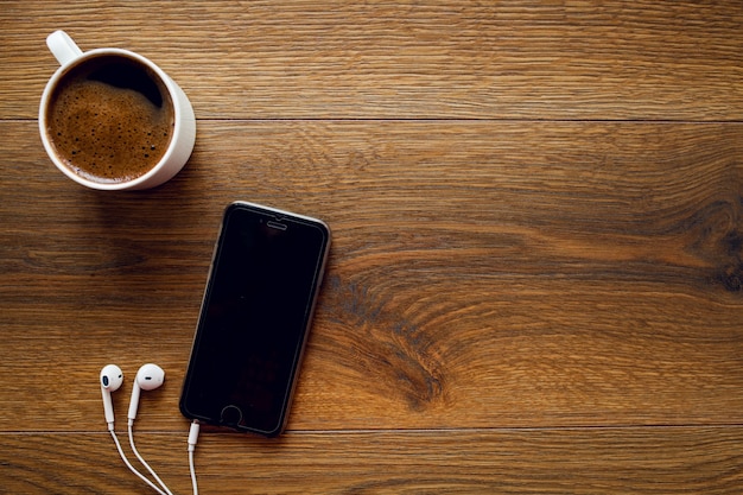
Is the white ceramic coffee cup at pixel (179, 118)'s width under 50mm? -> No
the black smartphone at pixel (255, 318), width -> 67mm
Looking at this picture, how long is the black smartphone at pixel (255, 318)? -> 137mm
What's the end-to-end length of the white earbud at pixel (108, 387)? -> 39mm
